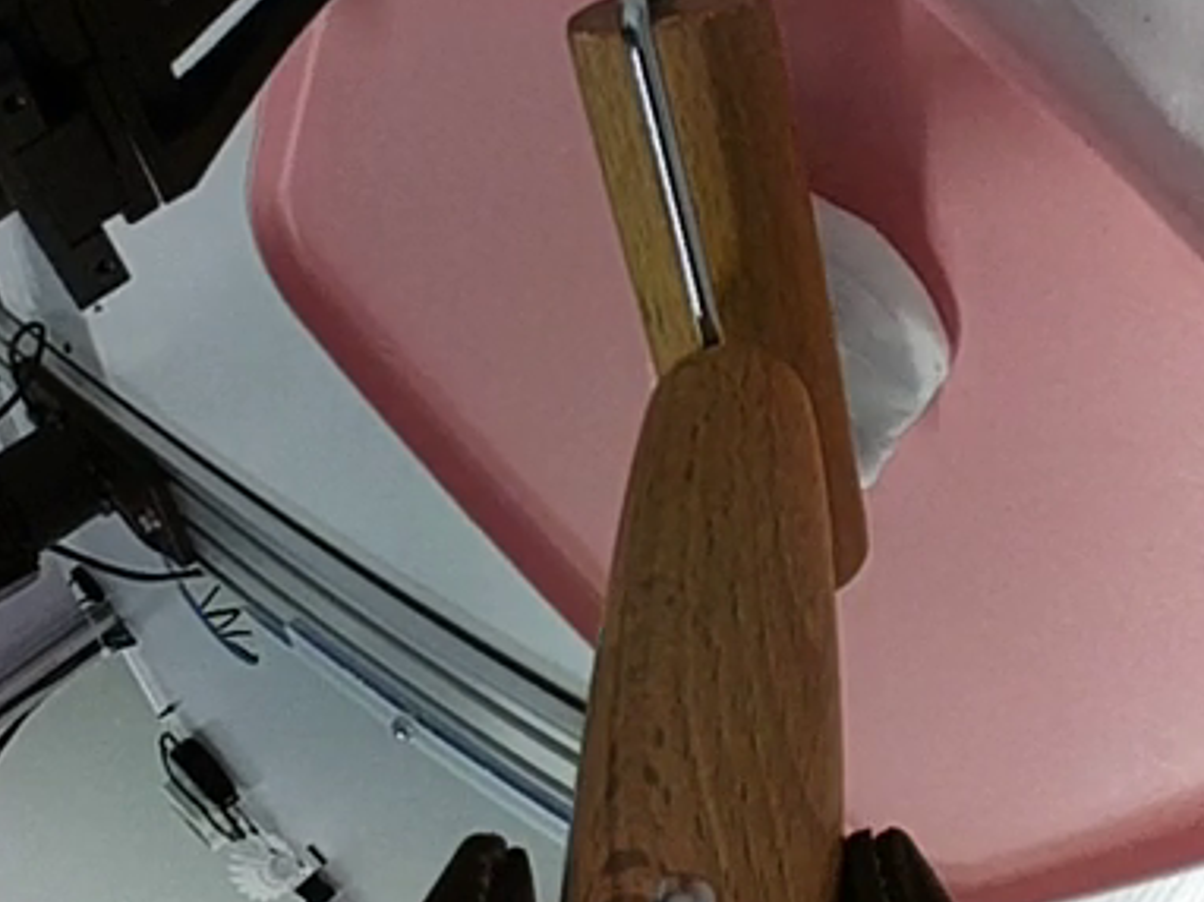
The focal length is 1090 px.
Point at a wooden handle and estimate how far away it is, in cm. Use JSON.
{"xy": [713, 733], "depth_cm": 9.4}
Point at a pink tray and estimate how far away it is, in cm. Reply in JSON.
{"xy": [1170, 622], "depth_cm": 20.0}
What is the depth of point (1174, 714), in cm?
21.0
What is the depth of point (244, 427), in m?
0.442
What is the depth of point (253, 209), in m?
0.323
